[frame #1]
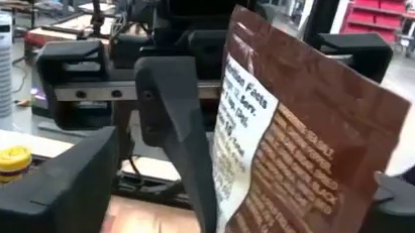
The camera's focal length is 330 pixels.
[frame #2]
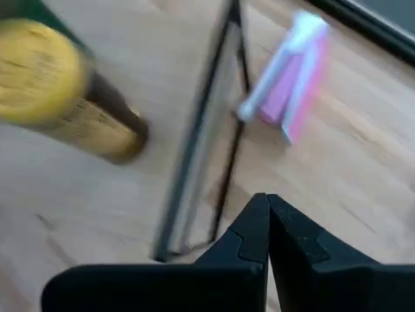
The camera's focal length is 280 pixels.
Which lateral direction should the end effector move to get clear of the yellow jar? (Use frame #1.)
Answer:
right
